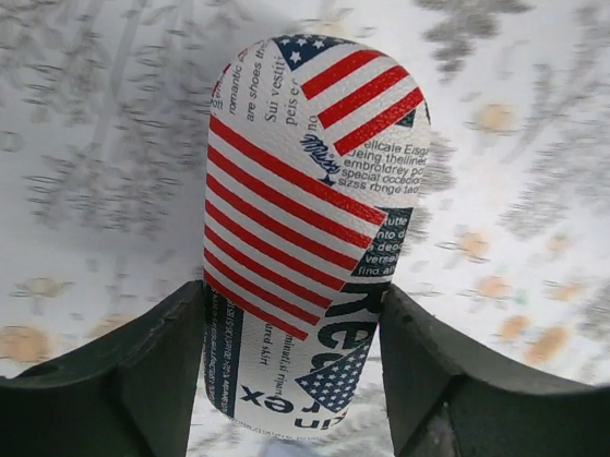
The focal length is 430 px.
the flag-printed case near [306, 180] camera range - 110mm
measured depth of pixel [94, 26] - 123mm
deeper object, pixel [288, 9] vs pixel [425, 57] - pixel [425, 57]
viewer distance to pixel [61, 154] - 136mm
camera-to-pixel [344, 321] distance - 130mm
pixel [531, 345] observed depth - 267mm
the flag-printed case near [306, 180] distance from pixel [61, 154] - 84mm
depth of pixel [49, 421] - 53mm
